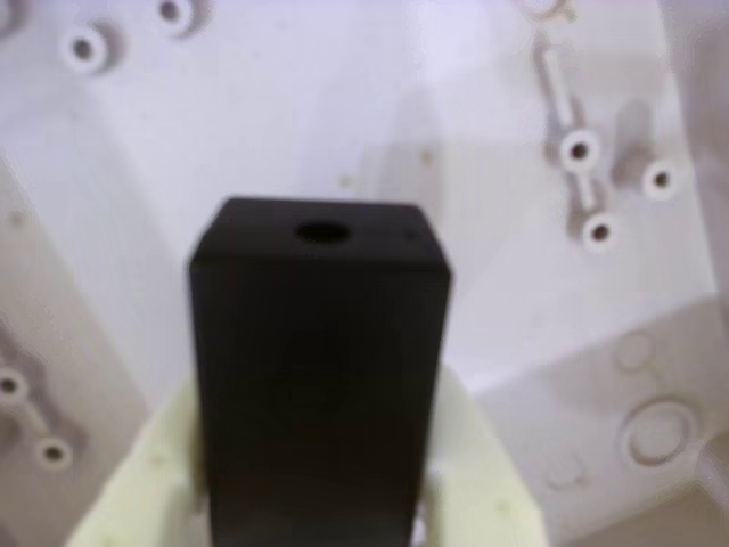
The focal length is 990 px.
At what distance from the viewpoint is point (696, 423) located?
12.4 cm

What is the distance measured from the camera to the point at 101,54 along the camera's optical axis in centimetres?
10.8

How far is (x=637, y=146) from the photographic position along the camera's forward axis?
11.5 centimetres

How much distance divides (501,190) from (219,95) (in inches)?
1.37

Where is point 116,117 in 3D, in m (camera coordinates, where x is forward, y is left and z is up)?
(0.110, 0.028, 0.017)

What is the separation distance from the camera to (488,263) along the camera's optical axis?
11.8cm

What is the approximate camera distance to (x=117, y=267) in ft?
0.376

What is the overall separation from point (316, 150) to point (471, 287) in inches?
1.00

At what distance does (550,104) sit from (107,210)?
0.174ft

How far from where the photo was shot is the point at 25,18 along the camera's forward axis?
107 mm

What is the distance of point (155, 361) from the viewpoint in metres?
0.119

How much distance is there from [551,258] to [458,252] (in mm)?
11

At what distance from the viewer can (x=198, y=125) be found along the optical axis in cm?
11.1

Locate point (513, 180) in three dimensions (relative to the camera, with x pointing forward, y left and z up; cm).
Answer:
(11.6, -1.8, 1.0)

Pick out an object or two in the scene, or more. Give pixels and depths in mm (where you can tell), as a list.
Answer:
- block (320, 376)
- box (341, 103): 112 mm
